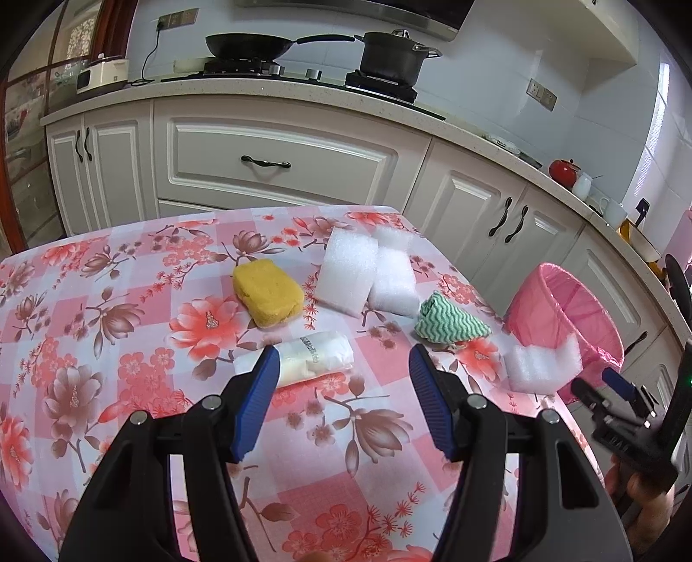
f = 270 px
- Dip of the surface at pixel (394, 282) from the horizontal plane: 17°
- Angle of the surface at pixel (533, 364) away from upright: 75°
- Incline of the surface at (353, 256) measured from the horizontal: 9°
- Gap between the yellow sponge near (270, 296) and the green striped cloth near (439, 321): 0.11 m
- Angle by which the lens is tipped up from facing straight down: 50°
